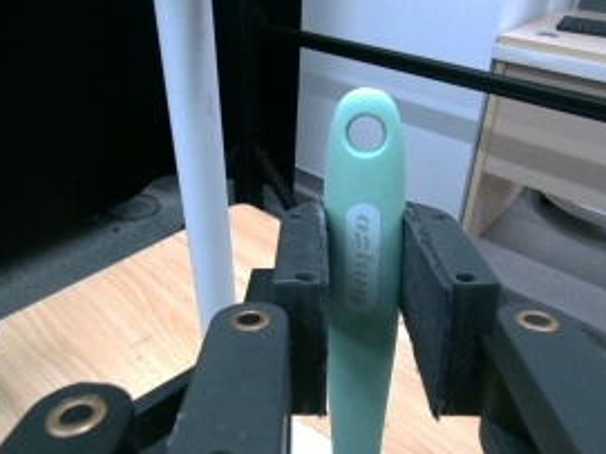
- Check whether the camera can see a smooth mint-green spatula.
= yes
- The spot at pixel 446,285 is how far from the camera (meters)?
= 0.08
